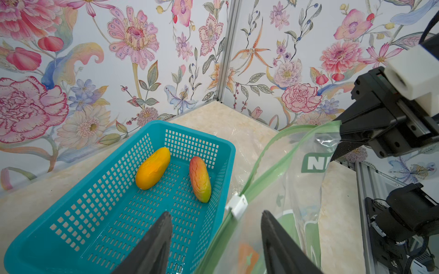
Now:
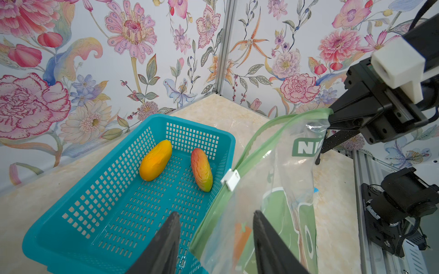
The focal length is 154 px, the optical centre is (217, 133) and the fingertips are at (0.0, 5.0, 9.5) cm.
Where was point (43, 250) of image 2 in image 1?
[24, 266]
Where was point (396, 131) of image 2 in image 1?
[410, 145]
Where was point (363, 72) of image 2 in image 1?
[373, 82]
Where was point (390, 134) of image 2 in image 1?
[403, 148]
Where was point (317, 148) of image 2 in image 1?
[327, 163]
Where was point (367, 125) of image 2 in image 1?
[377, 138]
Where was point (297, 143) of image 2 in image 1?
[307, 158]
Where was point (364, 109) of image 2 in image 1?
[375, 120]
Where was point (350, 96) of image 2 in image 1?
[359, 107]
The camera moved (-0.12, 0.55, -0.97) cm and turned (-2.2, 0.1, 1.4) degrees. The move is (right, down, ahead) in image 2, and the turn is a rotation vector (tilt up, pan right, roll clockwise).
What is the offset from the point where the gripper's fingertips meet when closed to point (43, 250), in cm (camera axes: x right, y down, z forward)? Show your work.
Match in image 1: (24, 266)
Lens distortion: small
Without the rotation = (24, 266) rotated by (2.2, -0.1, -1.4) degrees = (33, 261)
Parallax in y = 261 - 250 = 11 px
Pixels from centre = 261 - 133 = 128 px
Depth = (focal length * move down - pixels from centre * move ahead) / parallax = (154 * 0.55 - 128 * (-0.97)) / 11 = (84.7 - (-124.16)) / 11 = 208.86 / 11 = 19.0 cm
Right of the camera: about -21.6 cm
Down from the camera: about 13.6 cm
Offset = (right, down, depth) - fingertips = (-21.6, 13.6, 19.0) - (0.0, 5.0, 9.5) = (-21.6, 8.6, 9.5) cm
Would closing now pinch that exact spot? no
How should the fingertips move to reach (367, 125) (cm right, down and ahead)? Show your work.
Match in image 1: (377, 138)
Lens distortion: small
Without the rotation = (377, 138) rotated by (2.2, -0.1, -1.4) degrees = (376, 128)
Parallax in x = 376 - 367 = 9 px, too small to triangulate
Depth by eye: about 22.8 cm
Right of the camera = (x - centre x) * depth / focal length = (367 - 217) * 22.8 / 154 = 22.2 cm
Down from the camera = (y - centre y) * depth / focal length = (125 - 133) * 22.8 / 154 = -1.2 cm
Offset = (right, down, depth) - fingertips = (22.2, -1.2, 22.8) - (0.0, 5.0, 9.5) = (22.2, -6.2, 13.3) cm
Would closing now pinch that exact spot? no
